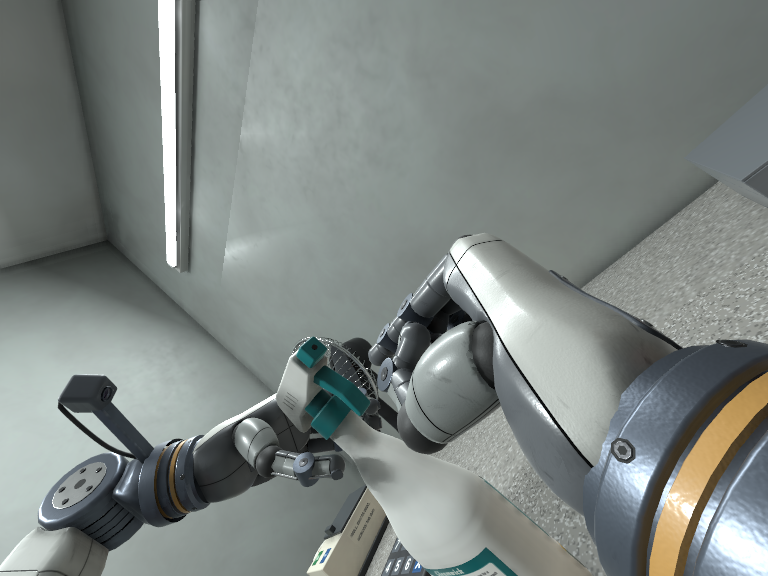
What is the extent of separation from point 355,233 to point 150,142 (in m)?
0.835

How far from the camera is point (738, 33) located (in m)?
0.376

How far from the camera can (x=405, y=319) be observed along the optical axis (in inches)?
6.50

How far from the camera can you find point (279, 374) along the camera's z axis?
4.307 feet

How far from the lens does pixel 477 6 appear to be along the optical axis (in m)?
0.481

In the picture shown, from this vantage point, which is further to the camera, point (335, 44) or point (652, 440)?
point (335, 44)

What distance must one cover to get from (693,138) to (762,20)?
0.419 ft

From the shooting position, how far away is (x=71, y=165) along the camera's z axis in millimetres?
1232

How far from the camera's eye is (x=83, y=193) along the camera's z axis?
1.332 metres

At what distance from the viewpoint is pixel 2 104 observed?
980mm

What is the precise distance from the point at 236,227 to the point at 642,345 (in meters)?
1.112

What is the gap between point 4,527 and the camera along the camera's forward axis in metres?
0.853

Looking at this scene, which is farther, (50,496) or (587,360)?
(50,496)

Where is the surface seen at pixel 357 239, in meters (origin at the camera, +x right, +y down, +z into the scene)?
(-0.069, -0.126, 0.795)

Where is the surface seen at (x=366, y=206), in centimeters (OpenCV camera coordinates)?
(-4.2, -19.7, 73.8)

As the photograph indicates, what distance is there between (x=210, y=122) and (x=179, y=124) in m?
0.097

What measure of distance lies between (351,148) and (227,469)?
64.0cm

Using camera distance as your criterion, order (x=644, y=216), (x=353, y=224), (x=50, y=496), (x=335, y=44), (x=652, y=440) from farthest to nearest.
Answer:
1. (x=353, y=224)
2. (x=335, y=44)
3. (x=644, y=216)
4. (x=50, y=496)
5. (x=652, y=440)

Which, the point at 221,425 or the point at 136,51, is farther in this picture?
the point at 136,51

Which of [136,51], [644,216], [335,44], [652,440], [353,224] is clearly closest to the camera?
[652,440]

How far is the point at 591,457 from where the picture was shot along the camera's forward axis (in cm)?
6.0

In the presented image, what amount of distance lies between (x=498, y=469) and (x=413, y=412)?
1.254ft

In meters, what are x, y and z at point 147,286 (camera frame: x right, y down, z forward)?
(-1.150, -0.007, 1.487)
